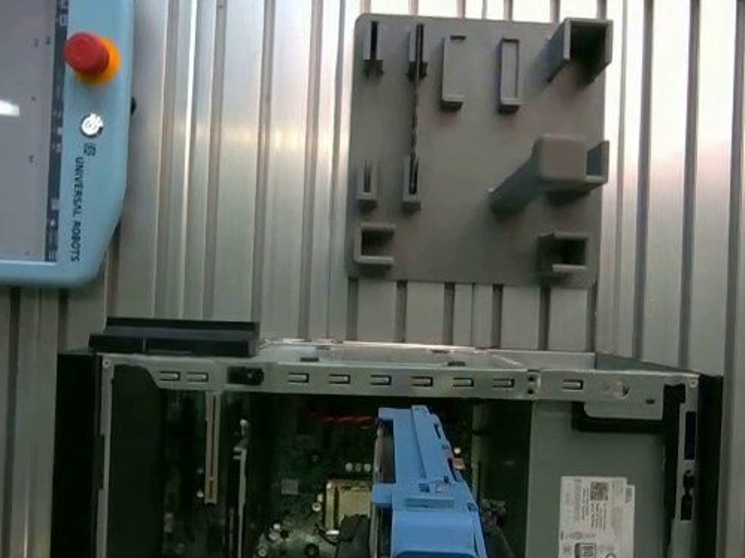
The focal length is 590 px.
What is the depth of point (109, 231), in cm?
44.9
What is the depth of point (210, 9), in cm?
48.4
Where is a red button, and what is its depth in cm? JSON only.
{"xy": [84, 52], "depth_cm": 42.3}
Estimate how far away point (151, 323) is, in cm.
34.9
